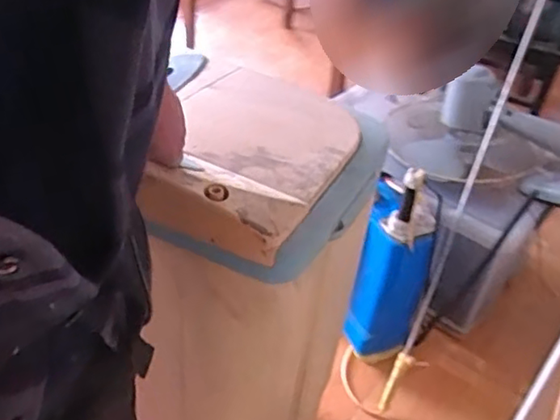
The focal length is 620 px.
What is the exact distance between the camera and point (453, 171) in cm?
151.5

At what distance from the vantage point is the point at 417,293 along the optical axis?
4.718 feet

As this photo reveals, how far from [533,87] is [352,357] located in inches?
47.83

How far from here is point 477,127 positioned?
1.520 metres

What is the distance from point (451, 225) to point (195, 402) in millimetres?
791

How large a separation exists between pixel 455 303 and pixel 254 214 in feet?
3.128

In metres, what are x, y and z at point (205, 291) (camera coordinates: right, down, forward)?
(-0.094, 0.104, 0.781)

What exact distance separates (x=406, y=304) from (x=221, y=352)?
732 mm

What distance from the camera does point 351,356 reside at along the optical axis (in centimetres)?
154.0

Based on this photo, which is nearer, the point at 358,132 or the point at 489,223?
the point at 358,132

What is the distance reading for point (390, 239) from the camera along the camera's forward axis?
1321 millimetres

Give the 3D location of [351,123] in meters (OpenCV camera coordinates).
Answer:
(0.106, -0.130, 0.920)

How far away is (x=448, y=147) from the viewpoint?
1.577 meters

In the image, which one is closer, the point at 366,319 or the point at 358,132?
the point at 358,132

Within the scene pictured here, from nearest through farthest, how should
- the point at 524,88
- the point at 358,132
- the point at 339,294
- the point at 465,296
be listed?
1. the point at 358,132
2. the point at 339,294
3. the point at 465,296
4. the point at 524,88

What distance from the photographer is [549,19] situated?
1.951 meters

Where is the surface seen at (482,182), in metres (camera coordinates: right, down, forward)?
(0.517, -0.071, 1.571)

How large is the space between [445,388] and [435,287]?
257 millimetres

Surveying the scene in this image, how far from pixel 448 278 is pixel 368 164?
71.5 cm

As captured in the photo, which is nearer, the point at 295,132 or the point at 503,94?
the point at 295,132

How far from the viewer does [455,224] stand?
4.782 ft

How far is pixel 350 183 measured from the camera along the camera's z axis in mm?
833

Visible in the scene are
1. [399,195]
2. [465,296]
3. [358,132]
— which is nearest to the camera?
[358,132]
